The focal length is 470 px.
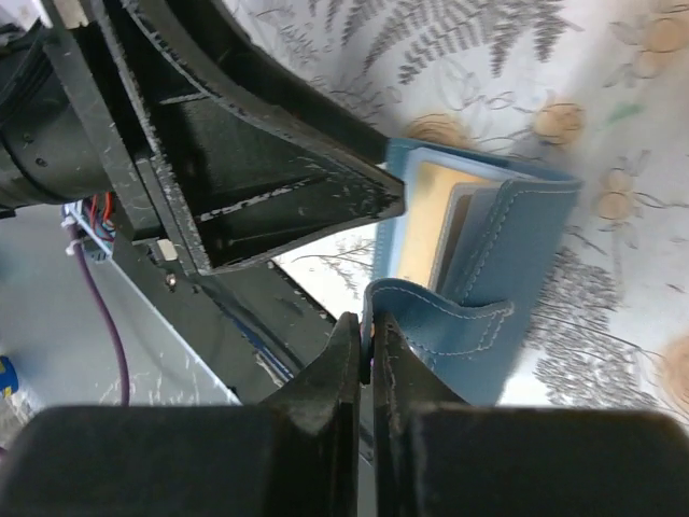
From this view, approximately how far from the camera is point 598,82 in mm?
170

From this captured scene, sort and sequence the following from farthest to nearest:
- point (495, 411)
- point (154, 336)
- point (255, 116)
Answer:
point (154, 336) → point (255, 116) → point (495, 411)

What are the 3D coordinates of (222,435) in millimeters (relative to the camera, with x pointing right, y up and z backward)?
(-8, -12, -32)

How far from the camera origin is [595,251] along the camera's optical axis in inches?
7.24

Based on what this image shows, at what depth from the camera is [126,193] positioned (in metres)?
0.17

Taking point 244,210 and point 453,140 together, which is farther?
point 453,140

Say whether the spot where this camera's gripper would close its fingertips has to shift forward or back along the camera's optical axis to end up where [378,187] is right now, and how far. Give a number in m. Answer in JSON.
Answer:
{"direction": "forward", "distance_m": 0.030}

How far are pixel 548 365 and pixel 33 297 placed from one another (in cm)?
57.7

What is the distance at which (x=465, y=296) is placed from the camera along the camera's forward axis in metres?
0.16

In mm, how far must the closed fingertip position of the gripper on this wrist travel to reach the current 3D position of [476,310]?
40

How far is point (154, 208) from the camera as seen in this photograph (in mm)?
167

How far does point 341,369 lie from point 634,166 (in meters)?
0.14

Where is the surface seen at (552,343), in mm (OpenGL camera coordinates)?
(94, -38, -203)

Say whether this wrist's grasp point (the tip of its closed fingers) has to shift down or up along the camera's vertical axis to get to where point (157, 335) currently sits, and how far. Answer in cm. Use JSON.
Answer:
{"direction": "down", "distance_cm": 4.6}

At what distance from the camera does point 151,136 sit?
146 mm

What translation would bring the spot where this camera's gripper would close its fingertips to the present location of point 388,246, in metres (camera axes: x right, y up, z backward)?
(0.014, 0.026, -0.083)

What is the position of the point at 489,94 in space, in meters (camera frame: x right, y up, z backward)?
(0.062, 0.070, -0.195)

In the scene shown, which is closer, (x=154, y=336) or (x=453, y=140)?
(x=453, y=140)

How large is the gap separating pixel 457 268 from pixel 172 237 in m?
0.10

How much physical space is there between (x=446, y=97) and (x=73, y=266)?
0.42 meters

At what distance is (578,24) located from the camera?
0.17 metres

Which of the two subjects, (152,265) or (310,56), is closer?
(310,56)

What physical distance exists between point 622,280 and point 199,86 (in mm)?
171

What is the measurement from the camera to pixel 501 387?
0.693 feet

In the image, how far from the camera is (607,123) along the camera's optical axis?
17.1cm

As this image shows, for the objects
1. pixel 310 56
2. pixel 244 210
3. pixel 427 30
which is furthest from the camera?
pixel 310 56
